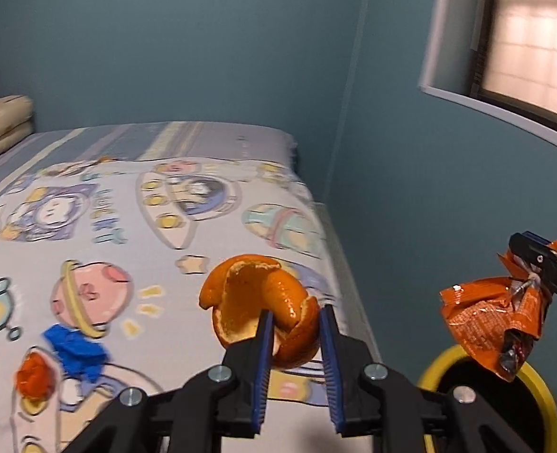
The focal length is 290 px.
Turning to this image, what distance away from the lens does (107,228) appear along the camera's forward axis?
0.542 meters

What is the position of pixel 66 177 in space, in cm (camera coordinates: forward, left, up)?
(72.4, 66.0, 16.2)

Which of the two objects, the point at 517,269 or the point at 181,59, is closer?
the point at 517,269

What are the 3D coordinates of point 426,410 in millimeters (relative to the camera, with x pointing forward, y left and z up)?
(60, -40, -49)

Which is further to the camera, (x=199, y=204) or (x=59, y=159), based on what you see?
(x=59, y=159)

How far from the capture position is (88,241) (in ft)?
1.641

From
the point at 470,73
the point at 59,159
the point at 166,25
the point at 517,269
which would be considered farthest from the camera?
the point at 166,25

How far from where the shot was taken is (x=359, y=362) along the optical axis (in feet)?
0.259

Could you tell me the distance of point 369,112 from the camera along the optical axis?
3.973 ft

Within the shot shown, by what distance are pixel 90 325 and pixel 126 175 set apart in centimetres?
51.3

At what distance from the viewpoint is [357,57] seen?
1382 millimetres

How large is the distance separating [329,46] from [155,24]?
986 millimetres

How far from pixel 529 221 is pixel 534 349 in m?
0.233

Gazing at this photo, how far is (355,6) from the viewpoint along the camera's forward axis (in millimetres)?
1242

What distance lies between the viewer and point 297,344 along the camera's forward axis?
0.110m

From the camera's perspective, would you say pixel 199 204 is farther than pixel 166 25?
No

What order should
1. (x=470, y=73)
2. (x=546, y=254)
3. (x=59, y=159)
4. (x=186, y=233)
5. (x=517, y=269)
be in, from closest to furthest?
(x=546, y=254)
(x=517, y=269)
(x=186, y=233)
(x=470, y=73)
(x=59, y=159)

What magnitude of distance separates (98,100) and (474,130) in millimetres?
1880

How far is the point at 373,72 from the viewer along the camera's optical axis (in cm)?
116.8

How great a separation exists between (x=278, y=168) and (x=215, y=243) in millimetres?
527

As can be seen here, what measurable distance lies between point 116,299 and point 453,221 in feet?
2.408

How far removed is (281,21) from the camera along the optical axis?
51.04 inches

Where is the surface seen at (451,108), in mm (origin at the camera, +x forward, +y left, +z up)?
(631, -451, 322)
